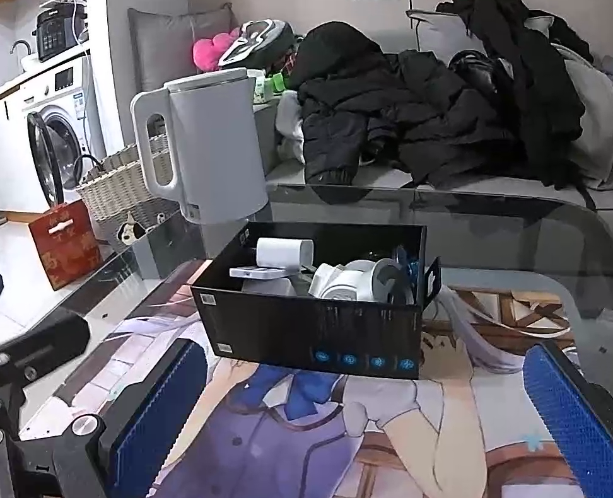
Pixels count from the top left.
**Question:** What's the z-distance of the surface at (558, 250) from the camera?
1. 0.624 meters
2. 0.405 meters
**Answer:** 2

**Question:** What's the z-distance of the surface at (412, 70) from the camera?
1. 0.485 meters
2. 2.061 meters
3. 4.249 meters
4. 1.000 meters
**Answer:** 4

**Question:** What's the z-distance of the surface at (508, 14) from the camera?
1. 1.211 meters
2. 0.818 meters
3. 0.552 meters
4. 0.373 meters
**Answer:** 2

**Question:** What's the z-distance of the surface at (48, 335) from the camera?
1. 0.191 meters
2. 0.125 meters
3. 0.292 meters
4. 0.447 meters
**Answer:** 2

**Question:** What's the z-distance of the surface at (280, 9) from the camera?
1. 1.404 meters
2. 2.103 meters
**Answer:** 1

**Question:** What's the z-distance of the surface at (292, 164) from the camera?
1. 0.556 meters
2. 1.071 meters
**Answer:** 2

